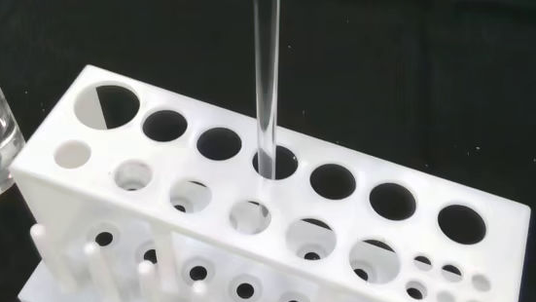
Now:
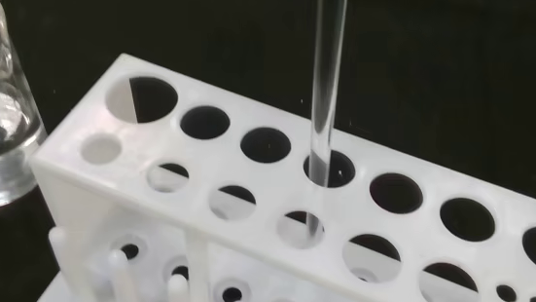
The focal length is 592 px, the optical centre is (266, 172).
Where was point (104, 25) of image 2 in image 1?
[68, 24]
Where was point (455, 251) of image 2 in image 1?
[381, 230]
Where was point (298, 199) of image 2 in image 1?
[248, 191]
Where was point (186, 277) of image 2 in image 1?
[153, 261]
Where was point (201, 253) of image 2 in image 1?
[167, 240]
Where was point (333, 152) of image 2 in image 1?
[278, 147]
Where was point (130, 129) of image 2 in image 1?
[98, 134]
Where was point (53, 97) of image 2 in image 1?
[25, 97]
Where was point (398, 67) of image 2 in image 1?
[345, 55]
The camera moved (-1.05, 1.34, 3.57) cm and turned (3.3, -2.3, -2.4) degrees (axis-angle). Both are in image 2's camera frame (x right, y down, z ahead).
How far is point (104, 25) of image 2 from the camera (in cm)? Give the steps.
In image 1: (68, 24)
Lens distortion: small
Corrected for the turn = (68, 24) rotated by (-3.3, 2.3, 2.4) degrees = (102, 54)
Disparity in y = 54 - 25 = 29 px
Pixels from centre = 54 - 172 = -118 px
Depth = (focal length × move down - pixels from centre × move ahead) / disparity = (592 × 1.34 - (-118) × 3.57) / 29 = (793.28 - (-421.26)) / 29 = 1214.54 / 29 = 41.9 cm
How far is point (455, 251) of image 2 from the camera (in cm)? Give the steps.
In image 1: (381, 230)
Lens distortion: small
Corrected for the turn = (381, 230) rotated by (-3.3, 2.3, 2.4) degrees = (404, 271)
Disparity in x = 404 - 455 = -51 px
Pixels from centre = 404 - 266 = 138 px
Depth = (focal length × move right - pixels from centre × move ahead) / disparity = (592 × (-1.05) - 138 × 3.57) / (-51) = (-621.6 - 492.66) / (-51) = -1114.26 / (-51) = 21.8 cm
